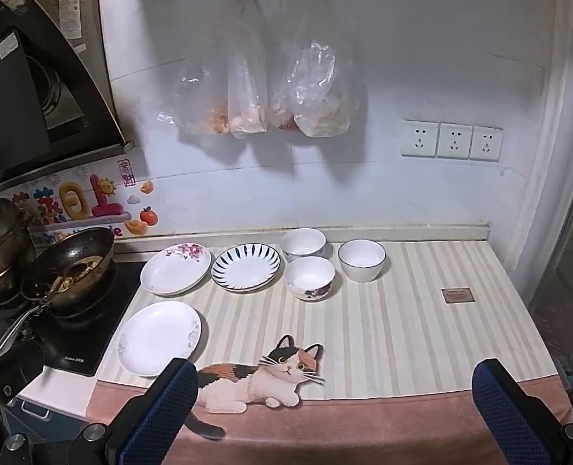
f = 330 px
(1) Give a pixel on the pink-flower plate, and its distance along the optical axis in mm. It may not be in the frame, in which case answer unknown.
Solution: (175,270), 901 millimeters
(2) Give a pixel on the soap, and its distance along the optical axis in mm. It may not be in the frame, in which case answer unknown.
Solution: unknown
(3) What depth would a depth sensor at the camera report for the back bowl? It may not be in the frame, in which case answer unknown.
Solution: Estimated at 852 millimeters.
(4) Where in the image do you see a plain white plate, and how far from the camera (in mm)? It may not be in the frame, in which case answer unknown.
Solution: (158,338), 694 millimeters
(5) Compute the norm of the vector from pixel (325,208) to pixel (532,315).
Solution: ~687 millimeters
